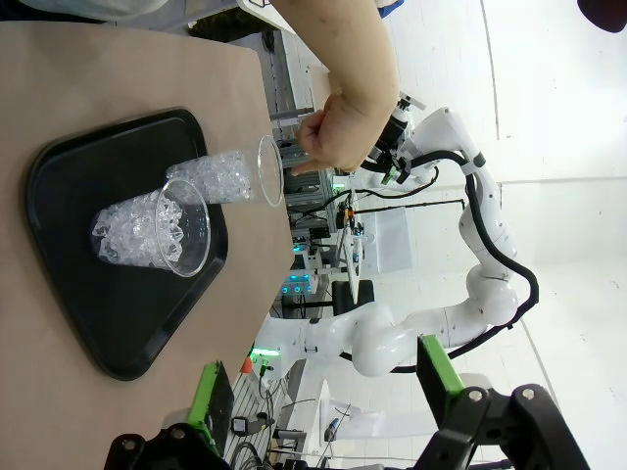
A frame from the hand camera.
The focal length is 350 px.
[request] Between the surface at <305, 97> and the surface at <578, 322>, which is nearer the lens?
[reply] surface at <578, 322>
[request] Between the surface at <286, 326> and the surface at <39, 125>, which is nearer the lens?
[reply] surface at <39, 125>
[request] Between the surface at <587, 375> and the surface at <261, 233>, which is nearer the lens?
[reply] surface at <261, 233>
[request] Let me know whether the surface at <281, 342> is farther from the camera than 200 cm.
[reply] no
[request] Checking: how far is the surface at <578, 322> from the surface at <39, 125> (centimeters)? Round it. Digits only.
[reply] 365
[request] I'm wondering how far the surface at <305, 97> is from the surface at <261, 233>. In centimeters, please. Round it. Digits only.
[reply] 316
[request] Could you tell me how far apart the surface at <286, 326> and the surface at <281, 342> really are (centimeters)? Round it. Digits only.
[reply] 5
